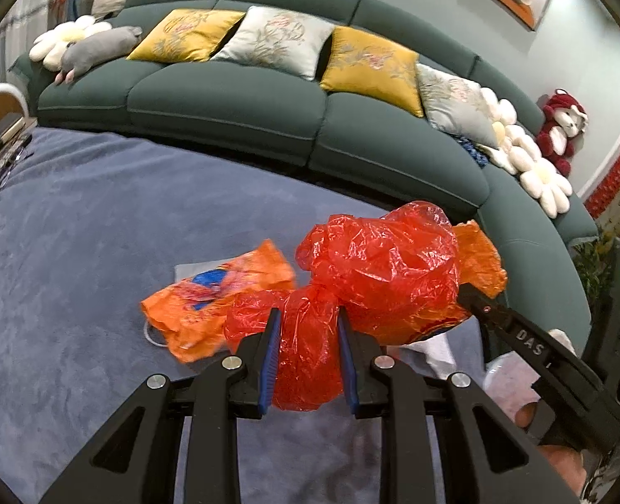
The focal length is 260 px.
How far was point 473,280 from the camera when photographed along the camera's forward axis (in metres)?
0.167

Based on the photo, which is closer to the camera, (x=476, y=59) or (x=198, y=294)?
(x=198, y=294)

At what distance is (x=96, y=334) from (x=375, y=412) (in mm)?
260

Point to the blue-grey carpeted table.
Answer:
(79, 235)

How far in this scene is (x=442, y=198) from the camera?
0.844 meters

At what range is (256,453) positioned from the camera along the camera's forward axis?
0.553ft

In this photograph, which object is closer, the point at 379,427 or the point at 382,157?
the point at 379,427

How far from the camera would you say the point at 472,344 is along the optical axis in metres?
0.299

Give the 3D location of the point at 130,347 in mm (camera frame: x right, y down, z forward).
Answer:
(-171, 92, 187)

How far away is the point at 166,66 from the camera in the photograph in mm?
720

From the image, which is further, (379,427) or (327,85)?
(327,85)

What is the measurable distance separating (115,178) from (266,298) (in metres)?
0.330

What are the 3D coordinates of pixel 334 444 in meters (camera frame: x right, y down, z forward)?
(0.023, 0.182, 0.190)

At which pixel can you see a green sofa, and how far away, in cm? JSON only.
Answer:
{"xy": [244, 98], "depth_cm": 68.0}

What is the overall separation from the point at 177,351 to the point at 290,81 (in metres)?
0.915

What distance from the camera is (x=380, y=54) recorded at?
2.678ft

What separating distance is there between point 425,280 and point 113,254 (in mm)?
306

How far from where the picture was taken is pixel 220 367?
7.3cm

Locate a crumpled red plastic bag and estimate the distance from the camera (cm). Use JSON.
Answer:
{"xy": [380, 260], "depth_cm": 12.8}

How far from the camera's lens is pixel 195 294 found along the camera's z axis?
0.722 ft
